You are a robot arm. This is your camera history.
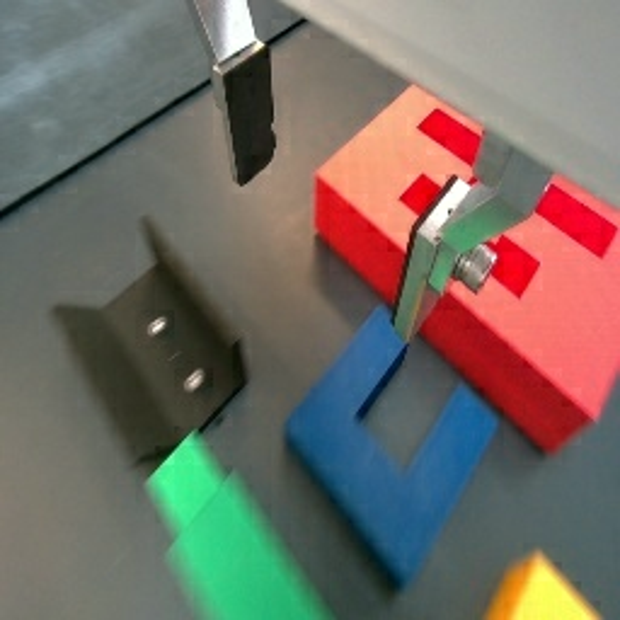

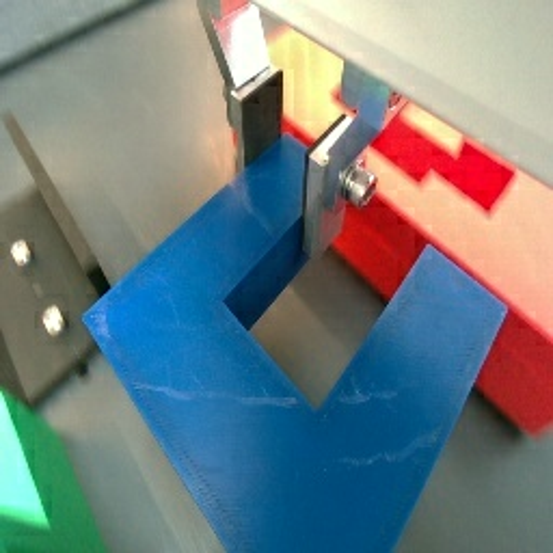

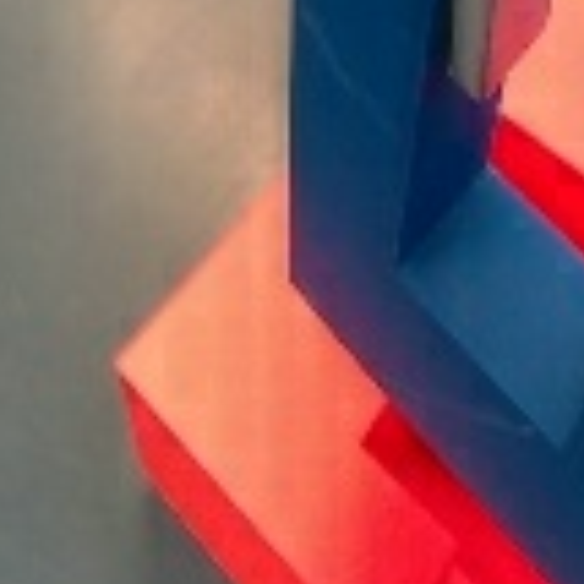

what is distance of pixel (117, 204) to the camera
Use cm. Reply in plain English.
About 33.5 cm.
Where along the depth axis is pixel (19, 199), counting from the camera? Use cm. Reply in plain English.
Approximately 33.7 cm.
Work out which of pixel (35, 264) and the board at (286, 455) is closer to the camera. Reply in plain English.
The board at (286, 455).
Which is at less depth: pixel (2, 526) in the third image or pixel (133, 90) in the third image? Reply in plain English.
It's pixel (2, 526) in the third image.
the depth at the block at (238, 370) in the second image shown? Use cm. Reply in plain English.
I'd estimate 10.5 cm.
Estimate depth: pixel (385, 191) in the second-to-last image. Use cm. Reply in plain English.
Depth: 17.0 cm.
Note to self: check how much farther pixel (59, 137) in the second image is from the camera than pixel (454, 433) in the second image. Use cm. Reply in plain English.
The gap is 10.6 cm.
